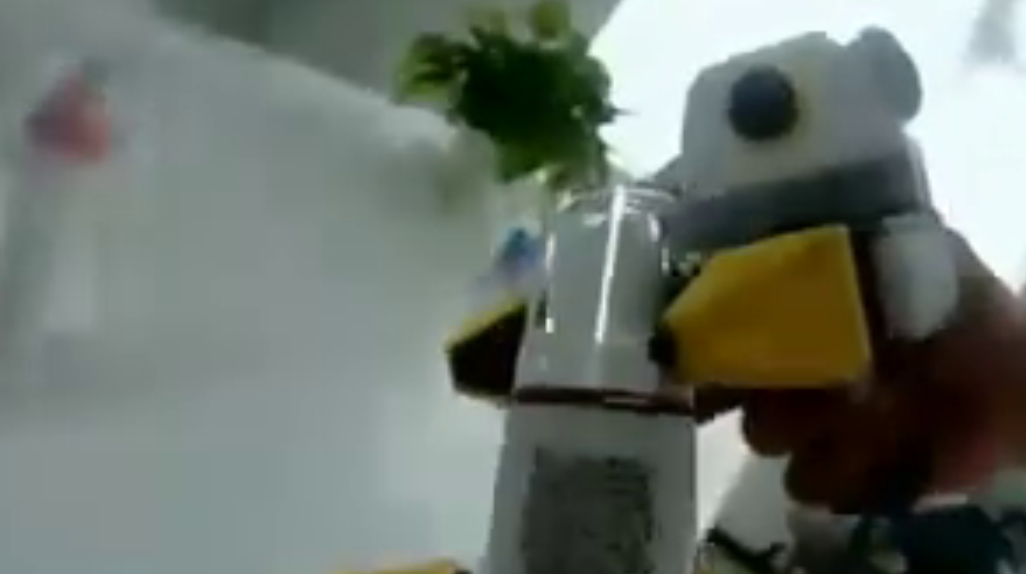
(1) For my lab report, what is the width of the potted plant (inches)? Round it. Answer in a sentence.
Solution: The span of the potted plant from edge to edge is 11 inches.
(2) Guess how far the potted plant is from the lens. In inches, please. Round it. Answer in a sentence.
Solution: The potted plant lies at roughly 45 inches from the camera.
